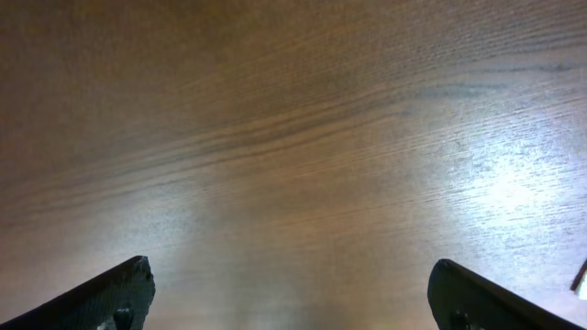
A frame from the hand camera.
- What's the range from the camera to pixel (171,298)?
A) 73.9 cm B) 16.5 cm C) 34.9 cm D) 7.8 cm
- C) 34.9 cm
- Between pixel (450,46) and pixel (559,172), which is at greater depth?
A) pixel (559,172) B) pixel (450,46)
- A) pixel (559,172)
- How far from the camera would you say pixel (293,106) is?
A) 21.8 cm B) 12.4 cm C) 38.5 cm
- A) 21.8 cm
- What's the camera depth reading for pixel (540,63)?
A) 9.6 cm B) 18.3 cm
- B) 18.3 cm
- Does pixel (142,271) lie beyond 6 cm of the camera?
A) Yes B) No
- A) Yes
